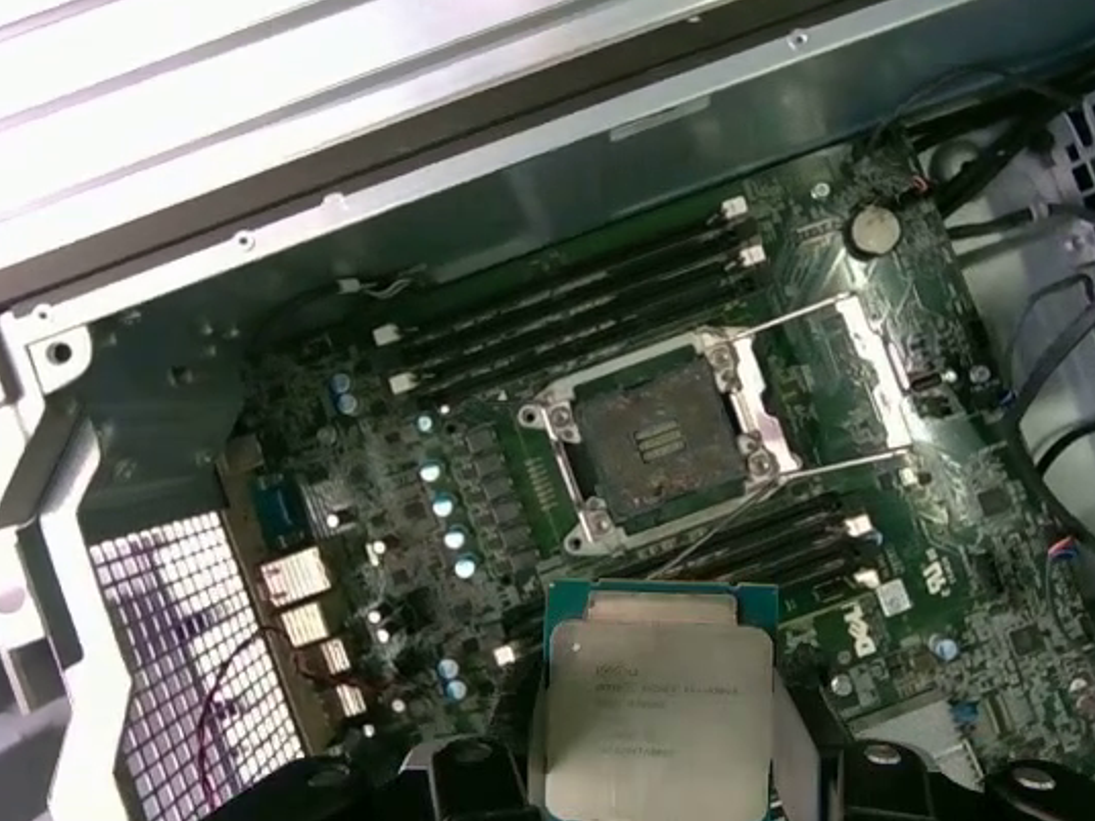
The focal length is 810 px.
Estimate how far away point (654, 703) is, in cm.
15.3
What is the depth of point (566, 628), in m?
0.154
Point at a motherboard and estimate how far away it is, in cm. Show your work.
Position in the image: (734, 384)
Opposite edges: (296, 657), (1001, 450)
Size in pixels = √((1001 − 296)² + (657 − 450)²) = 735 px
Actual size ≈ 29.8 cm
Distance from the camera = focal length × actual size ÷ size in pixels = 810 × 29.8 ÷ 735 = 32.8 cm
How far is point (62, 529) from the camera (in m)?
0.200
